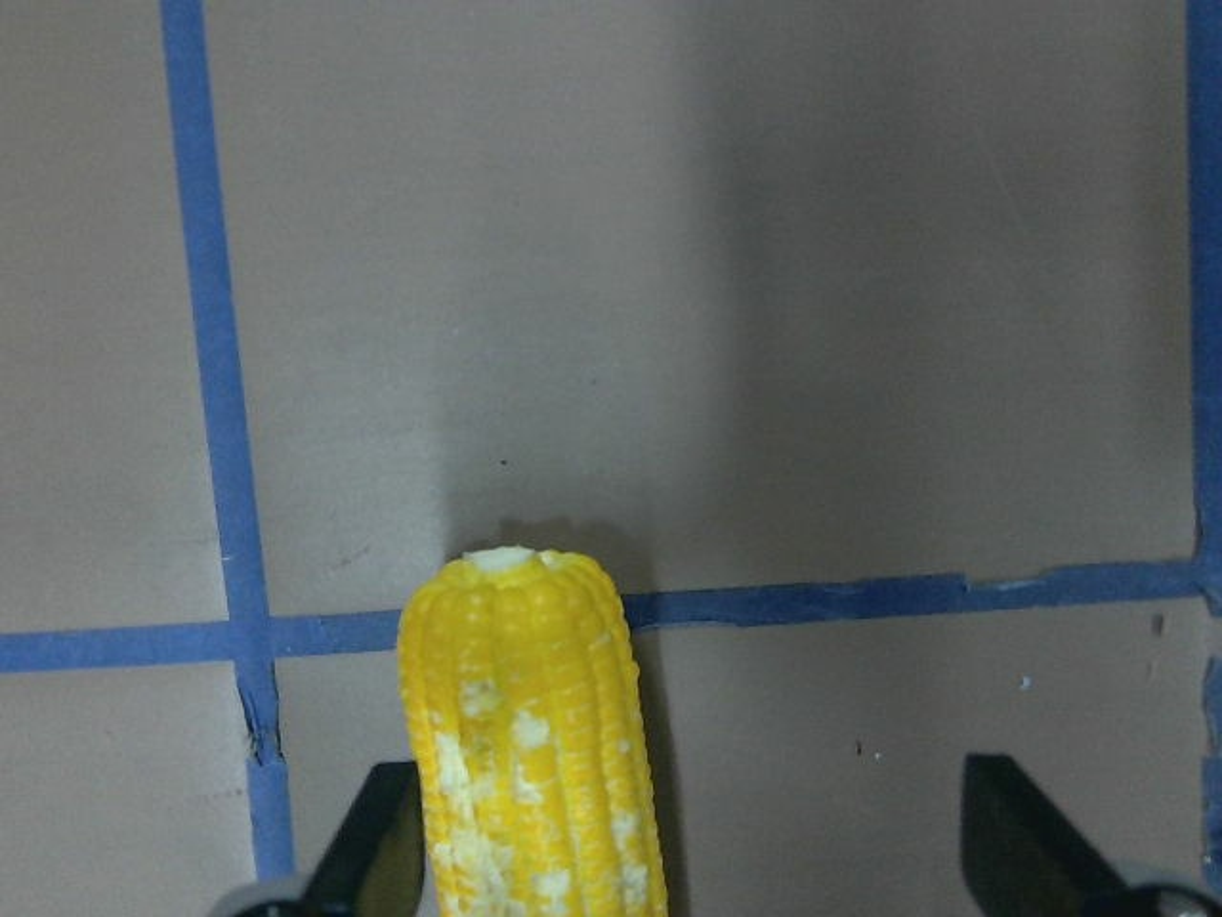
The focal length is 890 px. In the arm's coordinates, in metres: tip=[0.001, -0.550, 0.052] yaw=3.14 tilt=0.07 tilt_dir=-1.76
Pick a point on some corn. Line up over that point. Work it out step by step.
Corn: at (520, 669)
Where the gripper would land: (665, 681)
Error right in the image ≈ -0.030 m
Error up in the image ≈ 0.017 m
Image right, in the arm's axes = (cos(yaw), sin(yaw)) = (cos(3.14), sin(3.14)) = (-1.000, 0.002)
Image up, in the arm's axes = (-sin(yaw), cos(yaw)) = (-0.002, -1.000)
Move = error right × image right + error up × image up = -0.030 × (-1.000, 0.002) + 0.017 × (-0.002, -1.000) = (0.030, -0.017) m
Target = tip + move = (0.001, -0.550) + (0.030, -0.017) = (0.031, -0.567) m
Length of the move = √(0.030² + (-0.017)²) = 0.034 m
Lined up already (within 0.02 m)? 0.034 ≥ 0.02, so no
